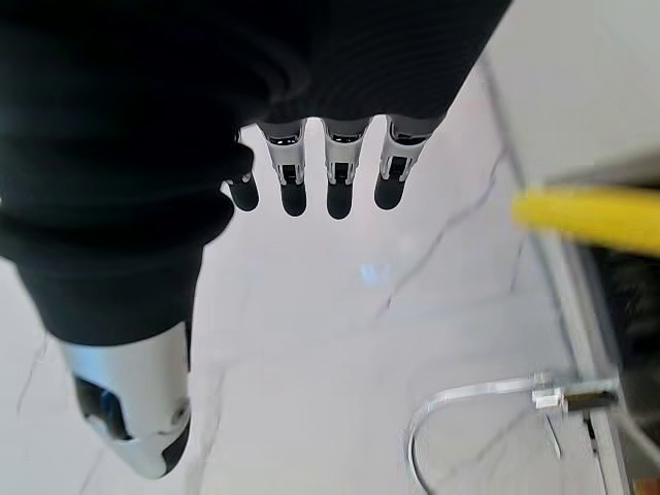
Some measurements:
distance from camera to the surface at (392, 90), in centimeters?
approx. 7.7 cm
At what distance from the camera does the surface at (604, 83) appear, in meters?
approx. 0.268 m
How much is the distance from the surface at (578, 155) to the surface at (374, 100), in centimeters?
approx. 39.4 cm
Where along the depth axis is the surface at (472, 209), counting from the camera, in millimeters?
approx. 574 mm
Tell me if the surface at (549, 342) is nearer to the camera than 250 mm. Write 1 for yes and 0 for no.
0
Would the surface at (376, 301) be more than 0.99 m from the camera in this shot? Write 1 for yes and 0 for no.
0
